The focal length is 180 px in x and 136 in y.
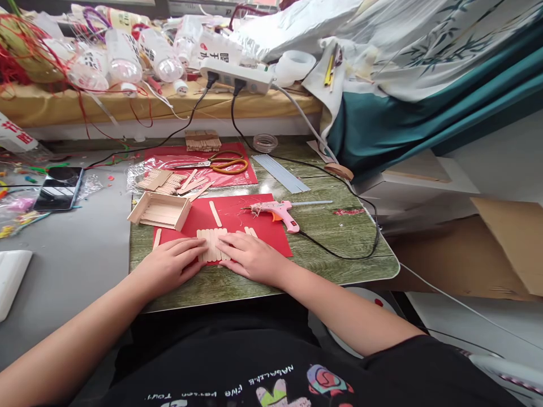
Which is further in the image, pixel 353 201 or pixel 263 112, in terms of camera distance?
pixel 353 201

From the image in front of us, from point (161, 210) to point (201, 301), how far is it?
0.26 m

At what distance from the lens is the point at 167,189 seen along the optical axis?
39.6 cm

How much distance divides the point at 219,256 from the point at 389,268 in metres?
0.39

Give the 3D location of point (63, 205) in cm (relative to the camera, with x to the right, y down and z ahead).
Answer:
(-46.9, 0.4, 31.4)

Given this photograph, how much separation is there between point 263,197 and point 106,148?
1.615ft

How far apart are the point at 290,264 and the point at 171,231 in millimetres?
262

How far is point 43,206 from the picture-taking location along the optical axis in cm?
29.5

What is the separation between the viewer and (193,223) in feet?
1.26

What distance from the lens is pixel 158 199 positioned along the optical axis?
370mm

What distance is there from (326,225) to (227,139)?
1.520 feet

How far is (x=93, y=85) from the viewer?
0.32 metres

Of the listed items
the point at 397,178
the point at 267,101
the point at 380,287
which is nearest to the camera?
the point at 267,101

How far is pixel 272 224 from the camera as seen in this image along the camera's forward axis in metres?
0.44

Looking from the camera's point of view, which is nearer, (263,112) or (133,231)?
(133,231)

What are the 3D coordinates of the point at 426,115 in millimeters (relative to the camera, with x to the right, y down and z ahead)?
(387, -303, 578)

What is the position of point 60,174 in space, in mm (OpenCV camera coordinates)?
(-655, -123, 432)

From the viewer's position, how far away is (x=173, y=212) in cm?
36.3

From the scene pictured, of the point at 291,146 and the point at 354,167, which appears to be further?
the point at 354,167

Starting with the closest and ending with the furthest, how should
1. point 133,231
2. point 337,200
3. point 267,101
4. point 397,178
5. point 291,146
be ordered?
point 133,231 < point 267,101 < point 337,200 < point 291,146 < point 397,178

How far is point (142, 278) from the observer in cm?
24.4

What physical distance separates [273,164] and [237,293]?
1.465 feet

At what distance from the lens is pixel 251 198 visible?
0.46 metres
